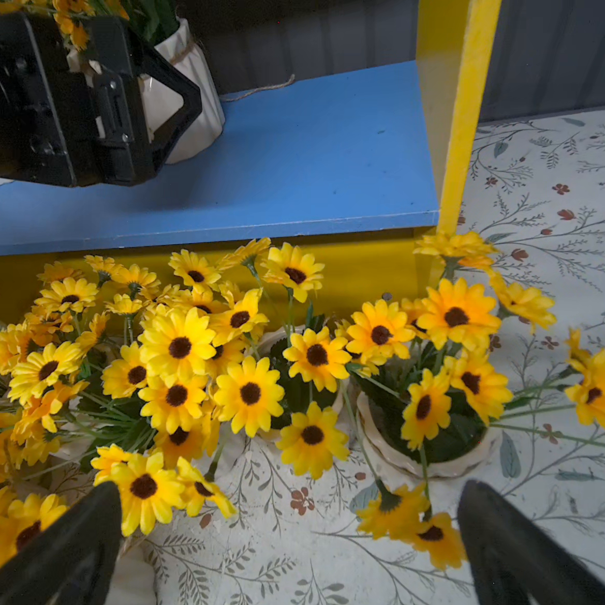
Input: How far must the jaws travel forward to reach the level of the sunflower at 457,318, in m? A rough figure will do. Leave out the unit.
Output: 0.09
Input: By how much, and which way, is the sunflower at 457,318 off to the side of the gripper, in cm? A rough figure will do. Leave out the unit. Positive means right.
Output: +8
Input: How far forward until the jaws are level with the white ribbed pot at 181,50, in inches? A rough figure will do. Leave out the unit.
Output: 11
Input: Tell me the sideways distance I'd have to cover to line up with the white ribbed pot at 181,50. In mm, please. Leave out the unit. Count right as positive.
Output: -96
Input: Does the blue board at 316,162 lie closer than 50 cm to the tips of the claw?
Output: Yes
